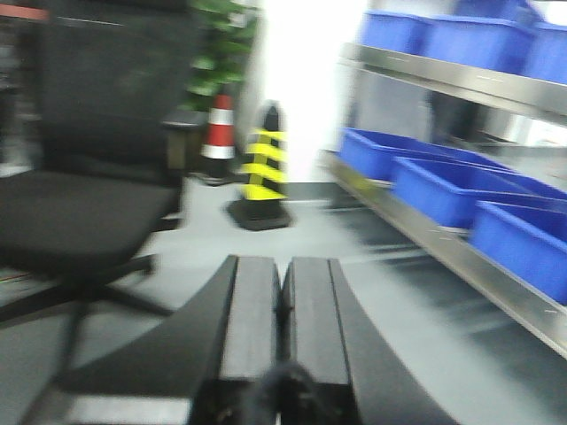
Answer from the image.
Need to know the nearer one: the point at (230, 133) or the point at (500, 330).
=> point at (500, 330)
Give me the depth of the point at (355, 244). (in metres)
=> 2.1
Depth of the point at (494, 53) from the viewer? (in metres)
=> 1.4
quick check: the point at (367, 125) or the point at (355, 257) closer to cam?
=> point at (355, 257)
